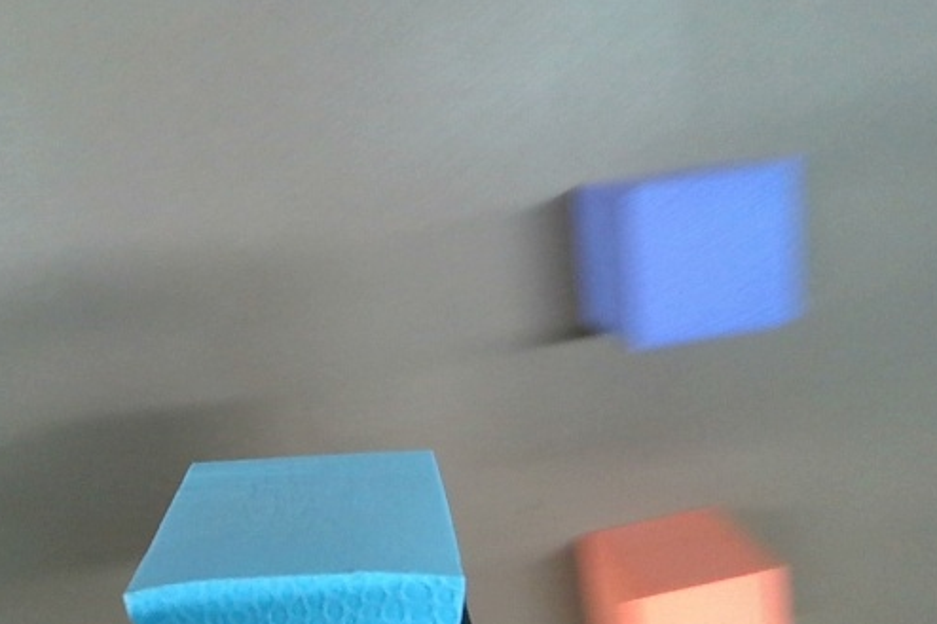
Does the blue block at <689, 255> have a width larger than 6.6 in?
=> No
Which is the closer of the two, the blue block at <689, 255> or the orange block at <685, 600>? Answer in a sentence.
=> Between the blue block at <689, 255> and the orange block at <685, 600>, the one that comes first in depth is the blue block.
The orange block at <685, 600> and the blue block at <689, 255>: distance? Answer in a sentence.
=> Between the orange block at <685, 600> and the blue block at <689, 255>, the distance is 145 mm.
